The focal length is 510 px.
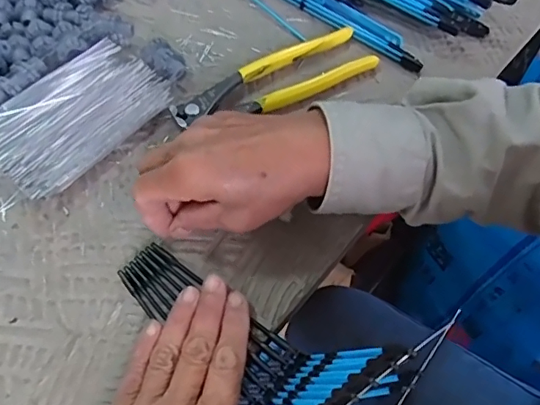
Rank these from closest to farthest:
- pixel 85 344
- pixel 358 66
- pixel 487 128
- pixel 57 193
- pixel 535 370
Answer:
pixel 487 128 < pixel 85 344 < pixel 57 193 < pixel 358 66 < pixel 535 370

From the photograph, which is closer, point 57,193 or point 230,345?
point 230,345

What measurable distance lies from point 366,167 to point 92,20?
26.5 cm

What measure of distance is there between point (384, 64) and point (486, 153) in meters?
0.163

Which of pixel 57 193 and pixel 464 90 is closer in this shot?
pixel 464 90

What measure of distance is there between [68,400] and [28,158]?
167 mm

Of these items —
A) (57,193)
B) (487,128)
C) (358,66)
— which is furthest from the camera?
(358,66)

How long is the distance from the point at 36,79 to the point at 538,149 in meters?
0.344

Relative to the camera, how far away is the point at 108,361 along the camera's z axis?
0.976ft

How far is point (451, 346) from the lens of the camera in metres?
0.518

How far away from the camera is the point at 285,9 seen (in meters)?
0.442

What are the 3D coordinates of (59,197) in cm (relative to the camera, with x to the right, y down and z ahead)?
(-14.4, -0.3, 35.1)

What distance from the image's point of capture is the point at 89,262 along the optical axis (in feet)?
1.076

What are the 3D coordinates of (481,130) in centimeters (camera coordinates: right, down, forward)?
(11.5, -3.9, 27.5)

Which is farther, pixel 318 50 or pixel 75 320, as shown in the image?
pixel 318 50

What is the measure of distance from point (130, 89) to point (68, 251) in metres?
0.129

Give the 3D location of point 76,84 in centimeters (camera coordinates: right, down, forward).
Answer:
(-14.5, -8.9, 38.4)

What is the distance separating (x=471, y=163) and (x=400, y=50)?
6.47 inches

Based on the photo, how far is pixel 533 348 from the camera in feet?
2.531

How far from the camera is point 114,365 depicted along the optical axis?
296 mm

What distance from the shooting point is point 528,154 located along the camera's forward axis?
0.903 feet

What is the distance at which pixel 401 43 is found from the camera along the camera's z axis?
41.1 cm

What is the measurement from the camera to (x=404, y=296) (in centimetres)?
101.7
